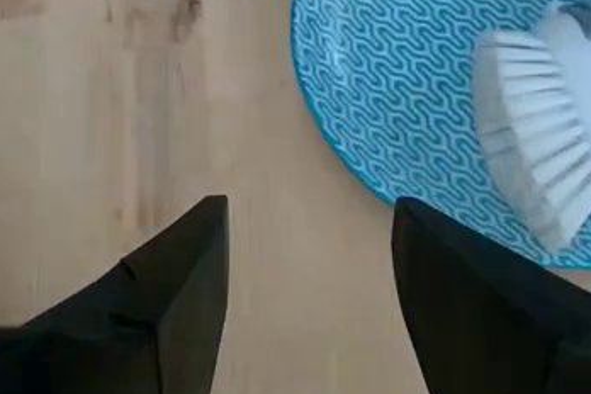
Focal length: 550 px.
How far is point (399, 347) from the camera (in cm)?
22.4
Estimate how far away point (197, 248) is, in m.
0.080
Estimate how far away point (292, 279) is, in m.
0.239
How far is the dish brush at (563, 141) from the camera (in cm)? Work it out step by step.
Actual size ≈ 7.1 cm
Endpoints: (519, 31), (590, 210)
Size in the image = √((590 - 519)² + (210 - 31)²) = 193 px
Depth = focal length × actual size / size in the image = 550 × 7.1 / 193 = 20.2 cm
